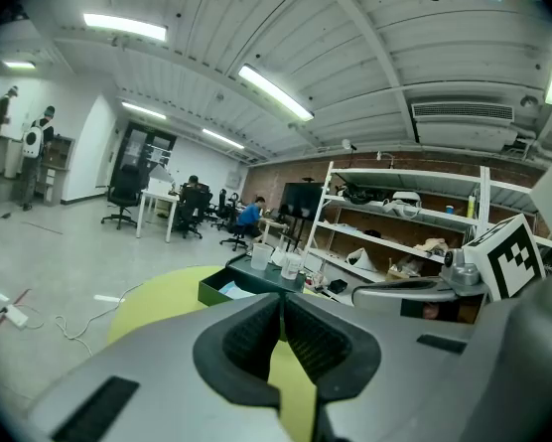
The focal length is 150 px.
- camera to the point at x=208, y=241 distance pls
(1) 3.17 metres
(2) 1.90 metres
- 1
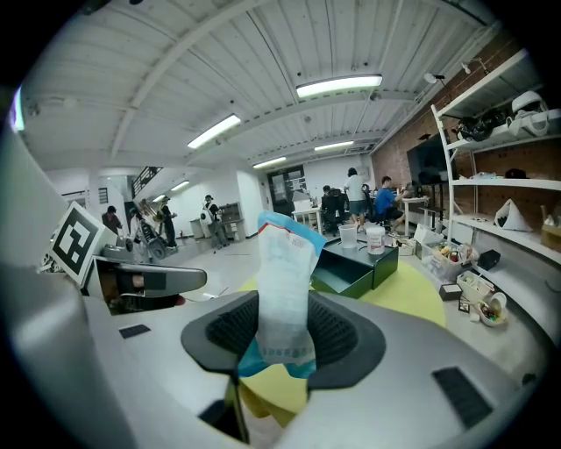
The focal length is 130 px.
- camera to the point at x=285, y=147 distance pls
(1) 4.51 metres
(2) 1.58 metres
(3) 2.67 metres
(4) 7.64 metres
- 1
